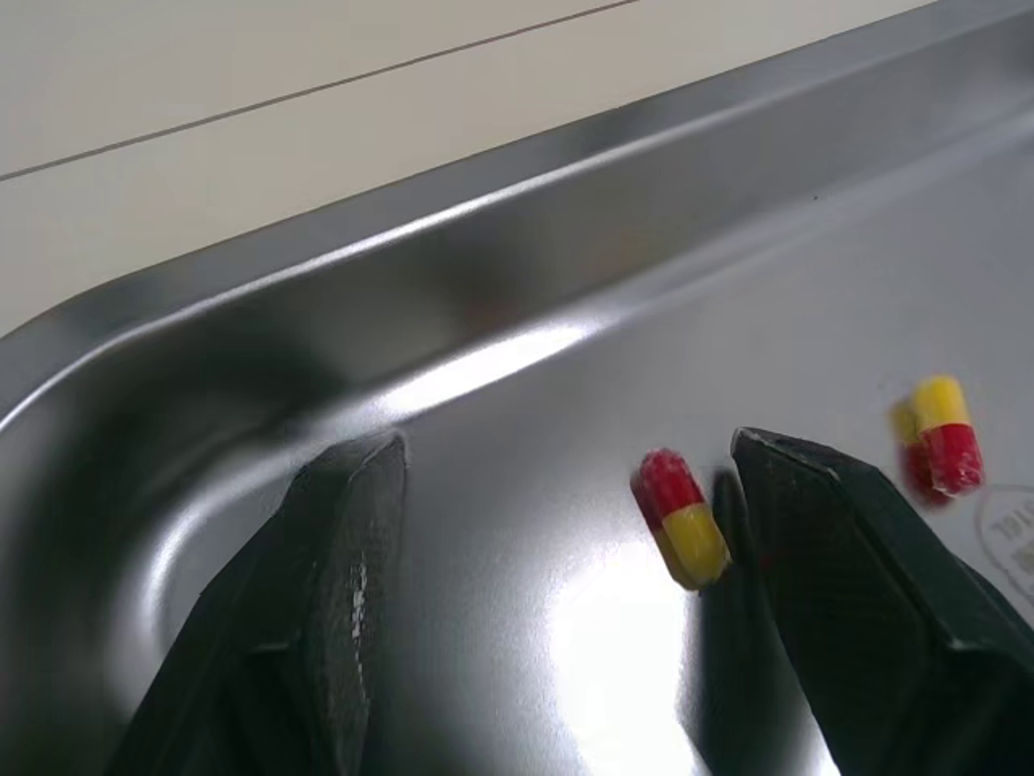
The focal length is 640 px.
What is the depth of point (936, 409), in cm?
11.5
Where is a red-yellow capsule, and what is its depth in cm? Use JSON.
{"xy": [939, 403], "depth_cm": 11.5}
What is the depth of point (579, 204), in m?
0.12
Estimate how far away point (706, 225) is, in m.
0.13
